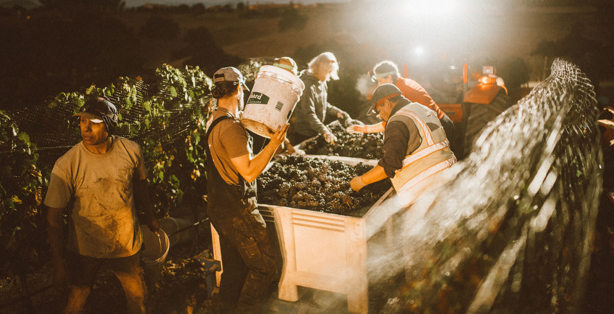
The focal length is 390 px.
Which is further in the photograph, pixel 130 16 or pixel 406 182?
pixel 130 16

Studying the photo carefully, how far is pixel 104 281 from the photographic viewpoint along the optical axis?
3.97 m

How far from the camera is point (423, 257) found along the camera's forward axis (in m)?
3.62

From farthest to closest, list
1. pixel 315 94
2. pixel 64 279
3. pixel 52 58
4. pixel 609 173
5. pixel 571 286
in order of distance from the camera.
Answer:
1. pixel 52 58
2. pixel 315 94
3. pixel 609 173
4. pixel 571 286
5. pixel 64 279

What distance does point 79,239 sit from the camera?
277 cm

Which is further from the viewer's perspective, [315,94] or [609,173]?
[315,94]

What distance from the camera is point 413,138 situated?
323 centimetres

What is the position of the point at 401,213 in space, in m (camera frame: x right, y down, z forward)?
(0.88, 0.52, 3.65)

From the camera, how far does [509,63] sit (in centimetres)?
1362

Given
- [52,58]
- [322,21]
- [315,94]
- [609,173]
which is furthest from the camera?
[322,21]

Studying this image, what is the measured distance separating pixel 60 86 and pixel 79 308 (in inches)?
605

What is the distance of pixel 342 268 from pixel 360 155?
2027 millimetres

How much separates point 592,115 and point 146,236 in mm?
4511

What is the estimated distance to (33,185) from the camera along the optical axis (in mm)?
3023

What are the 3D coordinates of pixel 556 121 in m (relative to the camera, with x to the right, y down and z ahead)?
(1.97, -0.28, 3.08)

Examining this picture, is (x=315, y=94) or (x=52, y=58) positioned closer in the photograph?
(x=315, y=94)

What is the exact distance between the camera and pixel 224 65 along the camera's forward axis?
2248 cm

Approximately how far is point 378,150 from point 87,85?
1378cm

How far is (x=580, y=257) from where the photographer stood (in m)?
3.25

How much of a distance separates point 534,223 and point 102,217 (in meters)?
3.58

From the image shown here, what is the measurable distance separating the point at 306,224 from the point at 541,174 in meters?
2.03

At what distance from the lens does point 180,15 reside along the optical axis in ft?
181

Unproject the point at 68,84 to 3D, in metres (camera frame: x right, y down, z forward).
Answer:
(-9.41, -2.85, 15.44)
